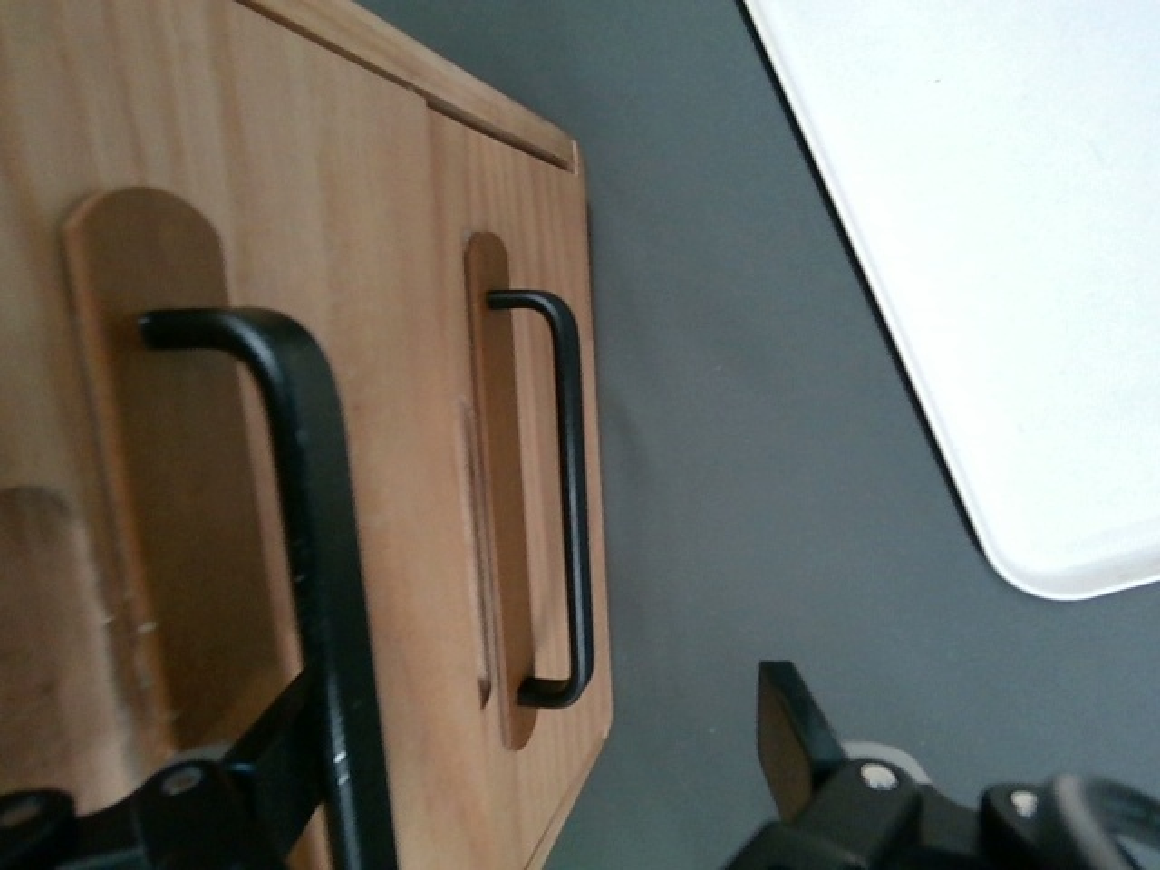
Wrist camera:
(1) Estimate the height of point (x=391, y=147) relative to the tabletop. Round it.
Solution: About 7 inches.
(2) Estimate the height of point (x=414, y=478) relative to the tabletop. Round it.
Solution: About 8 inches.
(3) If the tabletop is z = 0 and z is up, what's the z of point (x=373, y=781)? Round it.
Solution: About 11 inches.
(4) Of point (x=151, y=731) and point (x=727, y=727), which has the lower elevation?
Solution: Point (x=727, y=727).
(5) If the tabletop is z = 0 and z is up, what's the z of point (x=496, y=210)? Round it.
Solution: About 5 inches.
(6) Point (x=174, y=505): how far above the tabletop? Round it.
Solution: About 11 inches.
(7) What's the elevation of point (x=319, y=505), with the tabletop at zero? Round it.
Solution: About 11 inches.
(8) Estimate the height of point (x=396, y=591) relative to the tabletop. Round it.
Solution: About 8 inches.
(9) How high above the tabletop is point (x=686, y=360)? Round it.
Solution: About 0 inches.
